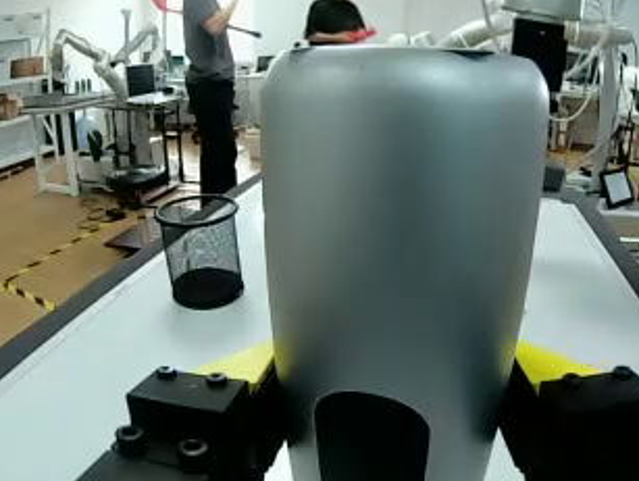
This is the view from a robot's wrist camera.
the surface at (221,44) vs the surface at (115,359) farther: surface at (221,44)
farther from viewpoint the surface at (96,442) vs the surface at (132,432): surface at (96,442)
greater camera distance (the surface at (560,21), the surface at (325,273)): surface at (560,21)
